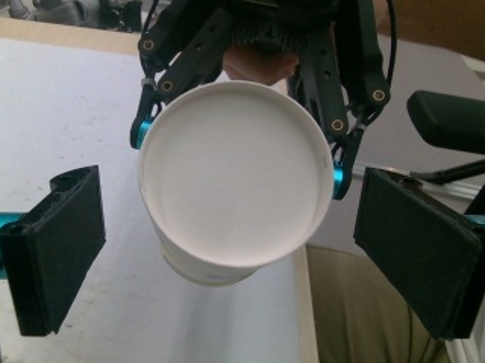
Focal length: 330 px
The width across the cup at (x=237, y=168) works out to 5.4 centimeters.
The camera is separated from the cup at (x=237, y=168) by 9.5 centimeters.
